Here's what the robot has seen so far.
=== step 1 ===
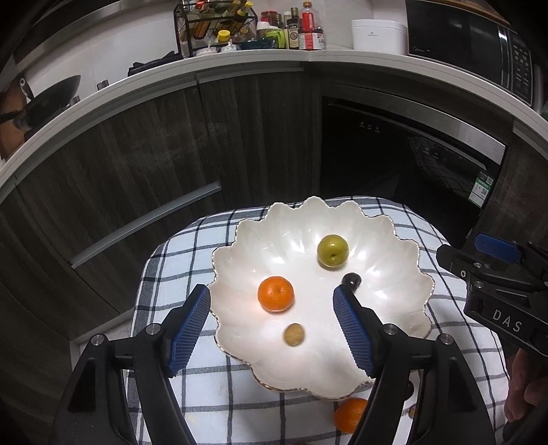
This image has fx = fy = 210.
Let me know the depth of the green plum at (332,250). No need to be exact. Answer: 28 cm
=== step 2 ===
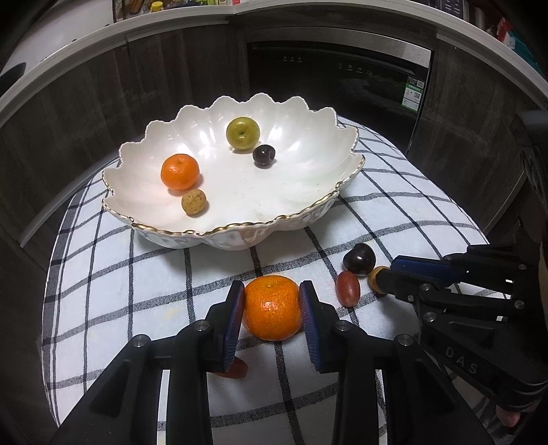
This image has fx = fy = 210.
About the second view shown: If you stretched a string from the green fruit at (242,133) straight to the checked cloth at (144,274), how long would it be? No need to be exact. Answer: 21 cm
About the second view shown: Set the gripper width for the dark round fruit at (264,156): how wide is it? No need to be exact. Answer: 3 cm
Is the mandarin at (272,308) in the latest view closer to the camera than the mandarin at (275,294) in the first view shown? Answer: yes
